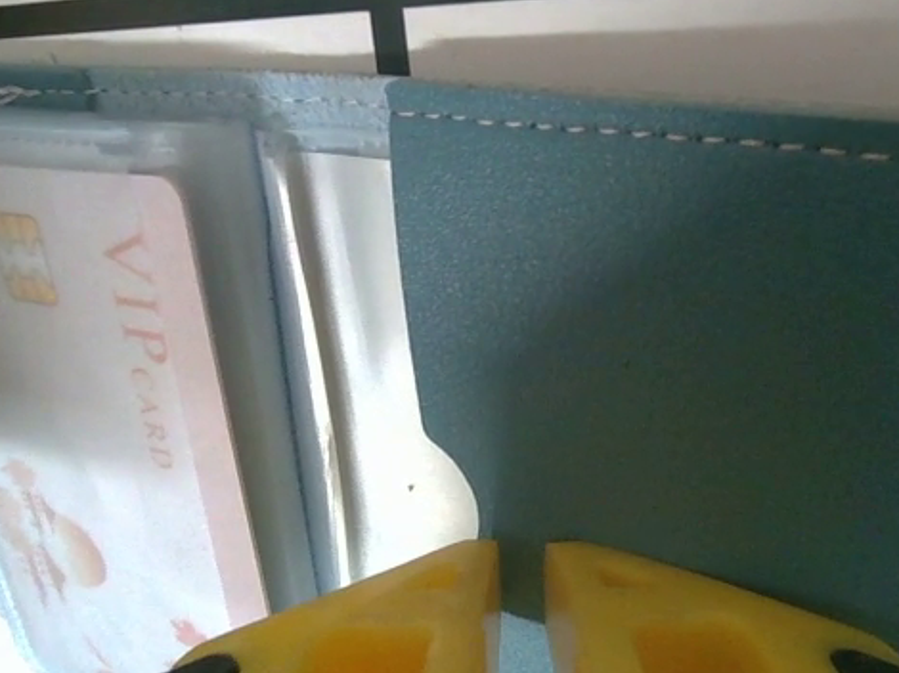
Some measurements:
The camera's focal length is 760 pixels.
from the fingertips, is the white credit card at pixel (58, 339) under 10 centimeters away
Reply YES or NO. YES
